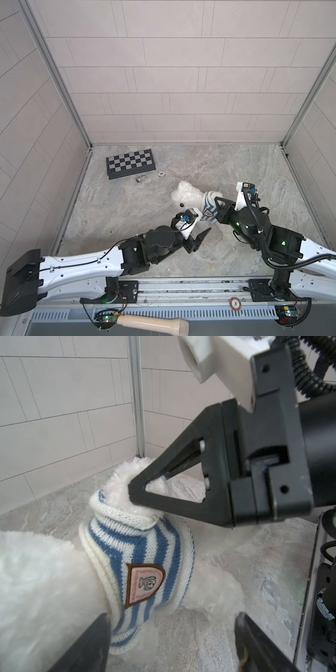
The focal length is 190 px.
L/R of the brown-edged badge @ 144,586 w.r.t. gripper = left
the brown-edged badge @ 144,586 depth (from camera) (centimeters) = 14.1
